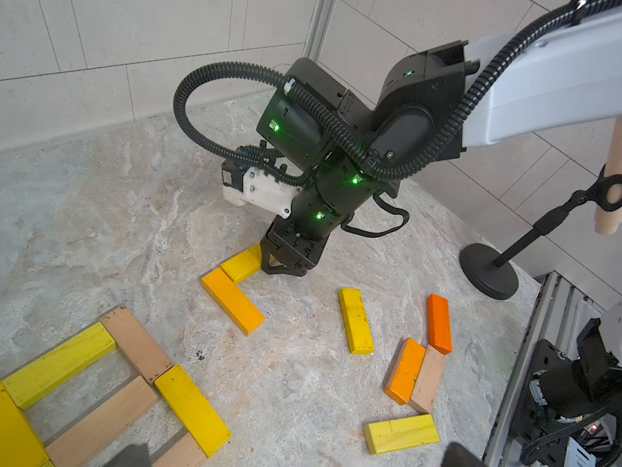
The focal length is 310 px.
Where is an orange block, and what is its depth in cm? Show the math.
Location: (408, 362)
Edge pixels: (395, 400), (417, 342)
Size in the image = sqrt((417 - 395)^2 + (400 - 342)^2) = 62 px
Actual size: about 8.6 cm
Distance from the camera = focal length * actual size / size in the image = 310 * 8.6 / 62 = 43.0 cm
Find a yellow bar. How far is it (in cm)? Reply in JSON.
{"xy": [7, 438], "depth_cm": 25.4}
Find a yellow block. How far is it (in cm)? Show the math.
Location: (32, 383)
Edge pixels: (50, 351), (69, 378)
Size in the image = sqrt((69 - 50)^2 + (378 - 351)^2) = 33 px
Actual size: about 3.2 cm
Distance from the camera = focal length * actual size / size in the image = 310 * 3.2 / 33 = 30.1 cm
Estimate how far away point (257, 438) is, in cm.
31.6
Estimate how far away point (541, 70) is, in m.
0.200
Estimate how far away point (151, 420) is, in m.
0.298
